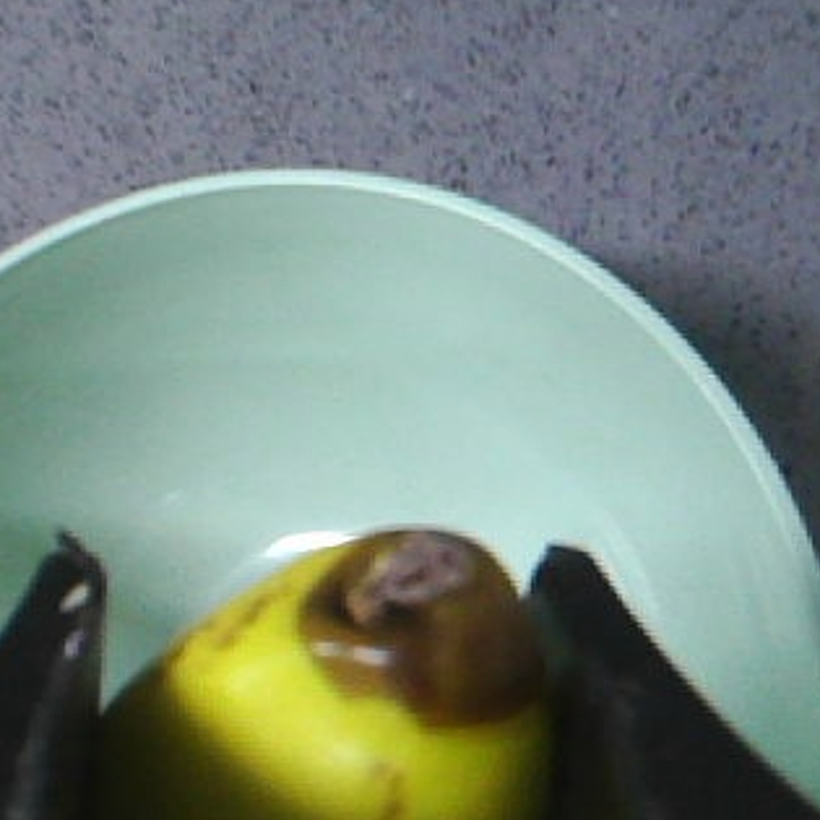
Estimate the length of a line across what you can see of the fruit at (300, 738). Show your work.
True size ≈ 3.1 cm
Endpoints: (100, 738), (547, 738)
Apparent size = 547 - 100 = 447 px
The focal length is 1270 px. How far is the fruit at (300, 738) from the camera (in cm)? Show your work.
Distance from the camera = focal length · true size / apparent size = 1270 · 3.1 / 447 = 8.8 cm
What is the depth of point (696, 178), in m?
0.330
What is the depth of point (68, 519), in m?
0.292
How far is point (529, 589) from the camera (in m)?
0.101
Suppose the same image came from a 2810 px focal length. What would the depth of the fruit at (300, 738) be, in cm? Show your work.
Distance from the camera = focal length · true size / apparent size = 2810 · 3.1 / 447 = 19.5 cm
